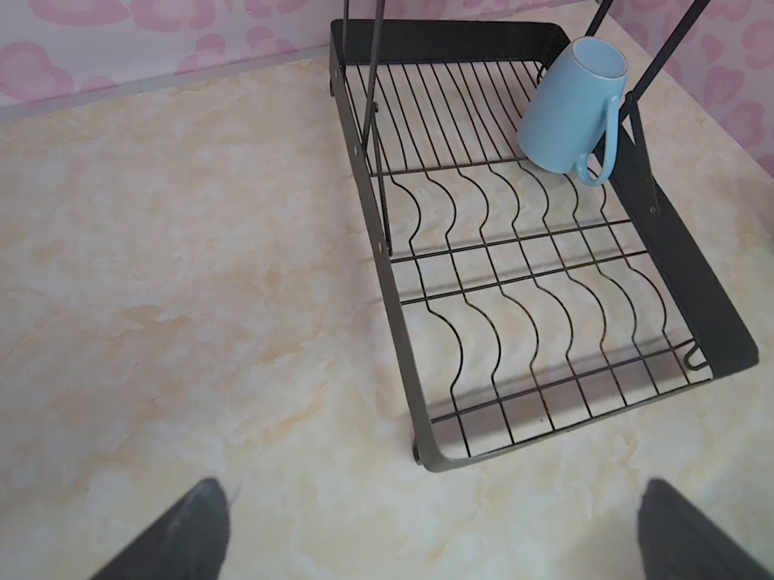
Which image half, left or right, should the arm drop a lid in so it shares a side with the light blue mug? right
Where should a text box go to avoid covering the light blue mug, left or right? left
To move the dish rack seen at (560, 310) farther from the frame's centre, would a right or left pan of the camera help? left
